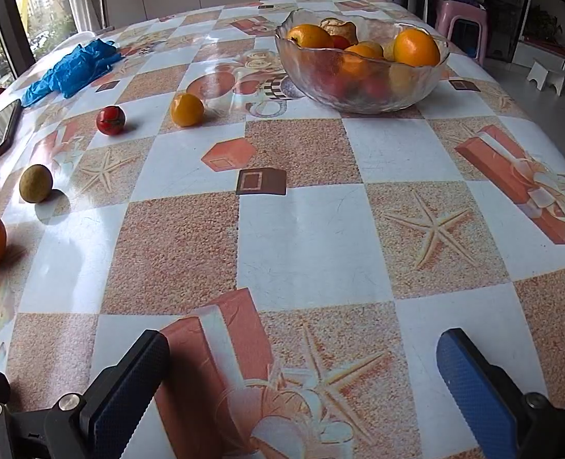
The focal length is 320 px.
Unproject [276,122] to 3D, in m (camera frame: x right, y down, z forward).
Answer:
(-0.004, -0.070, 0.201)

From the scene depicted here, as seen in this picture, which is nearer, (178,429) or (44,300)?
(178,429)

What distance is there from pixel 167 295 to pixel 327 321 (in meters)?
0.068

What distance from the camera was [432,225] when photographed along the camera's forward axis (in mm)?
142

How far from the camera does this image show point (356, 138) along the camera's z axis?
7.40 inches

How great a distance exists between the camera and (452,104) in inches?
8.32

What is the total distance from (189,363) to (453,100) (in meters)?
0.254

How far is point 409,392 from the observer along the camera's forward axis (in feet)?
0.318

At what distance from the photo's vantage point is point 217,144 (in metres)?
0.191

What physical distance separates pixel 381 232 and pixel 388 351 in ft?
0.186

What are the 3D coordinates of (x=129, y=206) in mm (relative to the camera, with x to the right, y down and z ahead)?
(-85, -13, 162)

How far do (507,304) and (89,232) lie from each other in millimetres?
214

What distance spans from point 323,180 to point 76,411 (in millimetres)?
148

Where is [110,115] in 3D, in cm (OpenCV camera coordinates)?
(-12.8, -8.5, 20.0)

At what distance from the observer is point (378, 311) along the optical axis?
0.388 feet

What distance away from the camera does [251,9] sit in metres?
0.434

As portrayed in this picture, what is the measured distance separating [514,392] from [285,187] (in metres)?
0.136

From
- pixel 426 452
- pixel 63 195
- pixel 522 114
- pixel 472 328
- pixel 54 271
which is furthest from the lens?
pixel 522 114

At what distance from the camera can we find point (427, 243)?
136mm

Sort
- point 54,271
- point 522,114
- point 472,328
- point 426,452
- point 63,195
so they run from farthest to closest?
point 522,114, point 63,195, point 54,271, point 472,328, point 426,452

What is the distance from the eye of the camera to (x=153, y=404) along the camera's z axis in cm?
9.9

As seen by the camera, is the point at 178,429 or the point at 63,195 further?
the point at 63,195

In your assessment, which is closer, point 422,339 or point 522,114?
point 422,339
